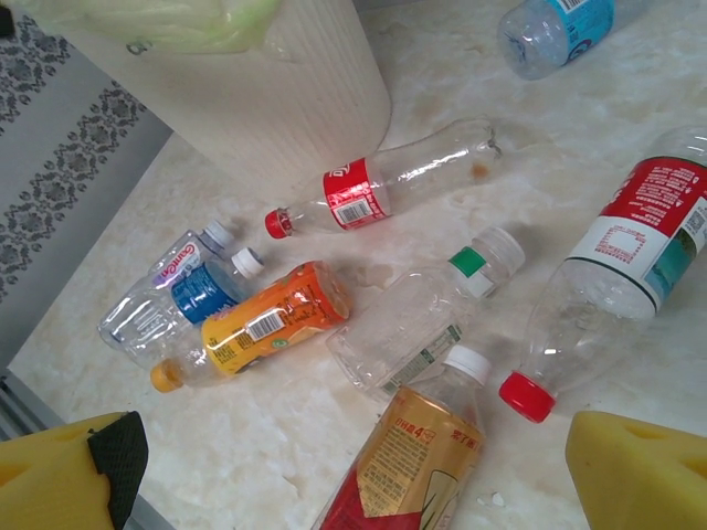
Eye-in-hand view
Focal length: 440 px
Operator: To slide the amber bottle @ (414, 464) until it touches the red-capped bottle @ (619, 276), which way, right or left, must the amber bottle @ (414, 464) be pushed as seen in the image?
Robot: right
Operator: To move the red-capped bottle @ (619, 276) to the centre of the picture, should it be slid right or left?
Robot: left
